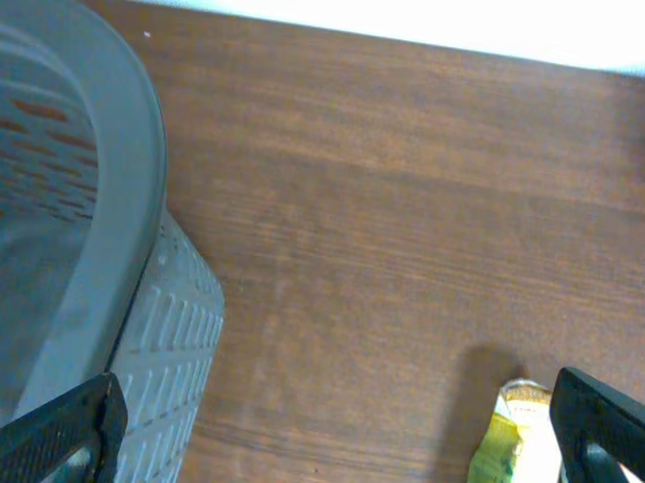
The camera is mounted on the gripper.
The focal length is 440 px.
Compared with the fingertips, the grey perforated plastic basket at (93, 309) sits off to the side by 6.8 centimeters to the left.
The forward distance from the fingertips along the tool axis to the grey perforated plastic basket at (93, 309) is 2.9 centimeters.
